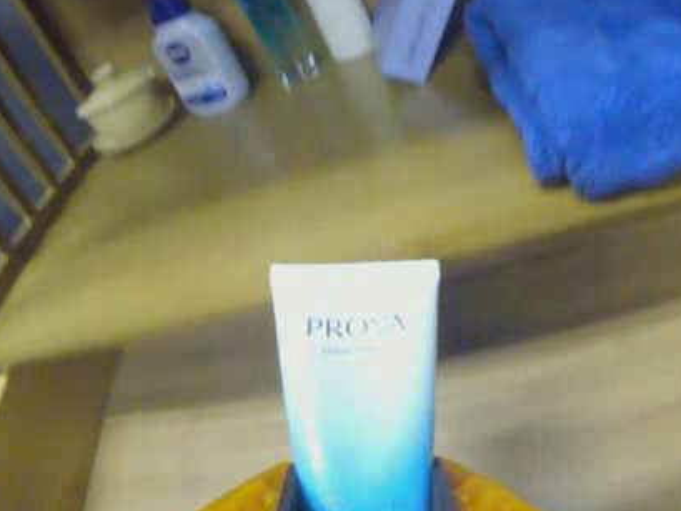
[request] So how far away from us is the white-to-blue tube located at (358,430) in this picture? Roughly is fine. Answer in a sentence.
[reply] From the viewpoint of this photo, the white-to-blue tube located at (358,430) is 12 cm away.
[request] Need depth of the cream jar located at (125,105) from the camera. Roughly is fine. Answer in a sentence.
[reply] Looking through the camera, the cream jar located at (125,105) is about 46 cm away.
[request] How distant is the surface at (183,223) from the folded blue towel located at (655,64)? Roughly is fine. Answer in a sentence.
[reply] The 3D distance between the folded blue towel located at (655,64) and the surface at (183,223) comes to 31 cm.
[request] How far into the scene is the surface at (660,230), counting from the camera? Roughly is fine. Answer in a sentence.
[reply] As far as I can tell, the surface at (660,230) is 37 cm from the camera.
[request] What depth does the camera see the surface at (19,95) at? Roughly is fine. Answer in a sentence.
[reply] Measured from the camera, the surface at (19,95) is 43 cm away.
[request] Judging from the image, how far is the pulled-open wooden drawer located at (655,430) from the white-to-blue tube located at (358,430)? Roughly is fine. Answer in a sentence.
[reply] As the crow flies, the pulled-open wooden drawer located at (655,430) to the white-to-blue tube located at (358,430) is 24 cm.
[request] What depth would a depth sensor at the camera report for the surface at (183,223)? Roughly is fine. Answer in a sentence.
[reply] From the lens, the surface at (183,223) is about 36 cm away.
